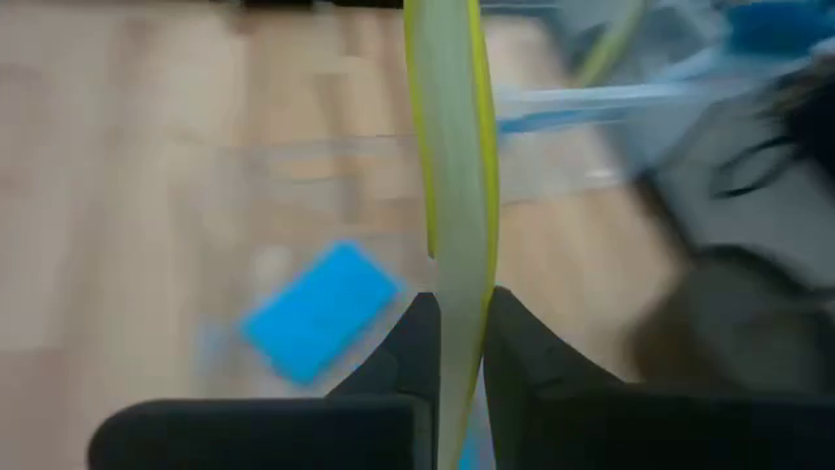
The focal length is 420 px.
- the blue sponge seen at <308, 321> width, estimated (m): 0.061
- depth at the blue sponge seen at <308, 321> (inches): 11.7
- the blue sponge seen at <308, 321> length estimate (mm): 100
